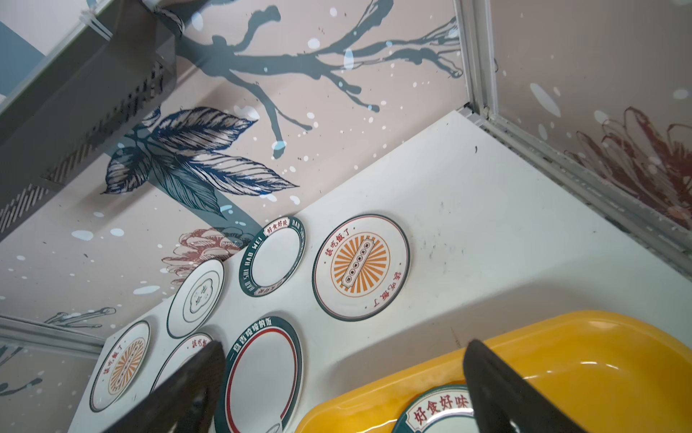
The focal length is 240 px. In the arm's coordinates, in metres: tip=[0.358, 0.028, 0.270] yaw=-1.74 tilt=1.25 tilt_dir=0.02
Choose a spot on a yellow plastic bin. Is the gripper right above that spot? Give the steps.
Yellow plastic bin: pixel (606, 366)
Spot straight below the gripper: (457, 410)
Error right in the picture: about 0.138 m
Error up in the picture: about 0.024 m
Picture right, in the arm's axes = (cos(yaw), sin(yaw)) = (cos(-1.74), sin(-1.74)) = (-0.168, -0.986)
Picture up, in the arm's axes = (-sin(yaw), cos(yaw)) = (0.986, -0.168)
Move = error right * picture right + error up * picture up = 0.138 * (-0.168, -0.986) + 0.024 * (0.986, -0.168) = (0.000, -0.140) m
Target = tip + move = (0.358, 0.028) + (0.000, -0.140) = (0.358, -0.112) m
Distance to move = sqrt(0.000^2 + (-0.140)^2) = 0.140 m
Lined up (within 0.02 m)? 0.140 >= 0.02, so no
